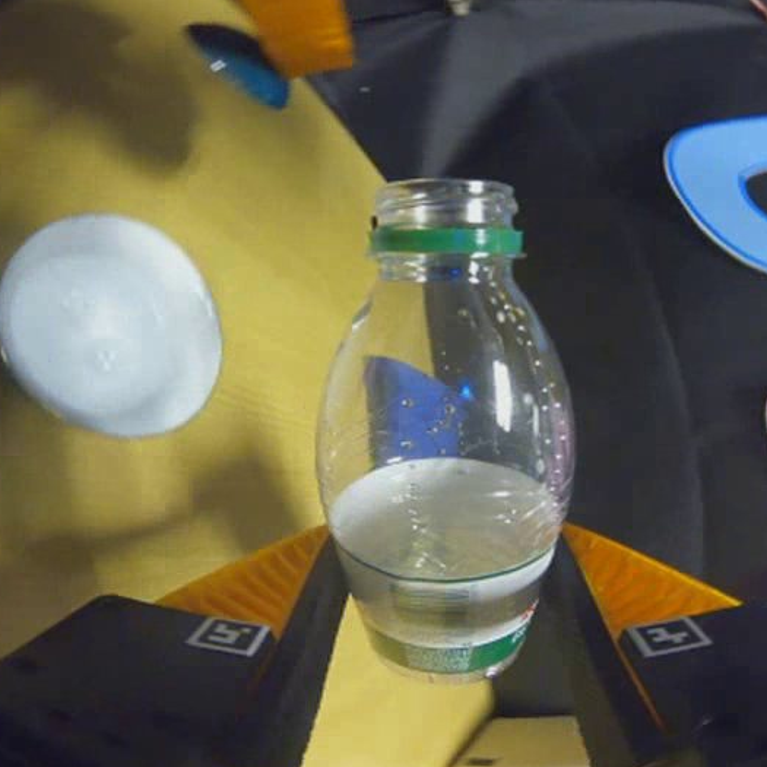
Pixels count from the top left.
is the bottle at (x=449, y=425) over 30 millimeters wide Yep
what is distance of the bottle at (x=449, y=425) to the camera Roughly 94 millimeters
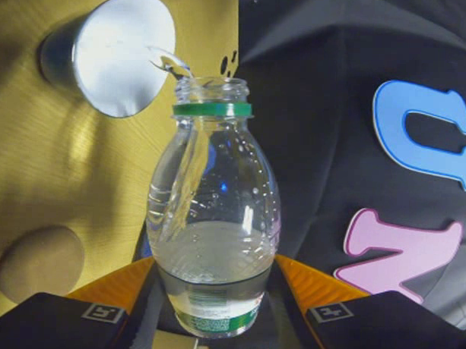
what is distance of the bottle at (x=212, y=198) to the camera Roughly 96 millimeters
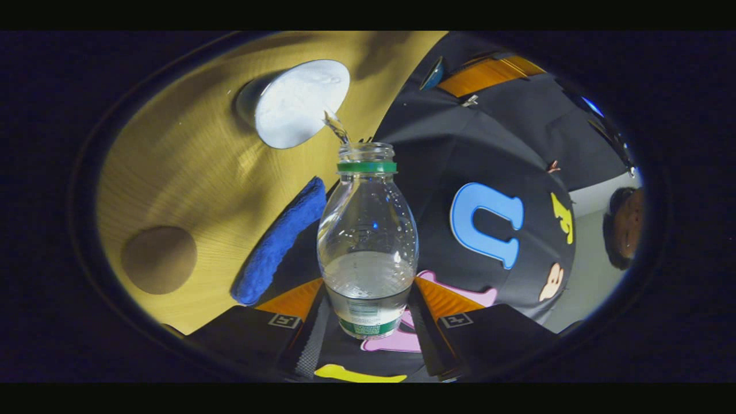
what is distance of the bottle at (x=366, y=233) to the camera Roughly 95 millimeters
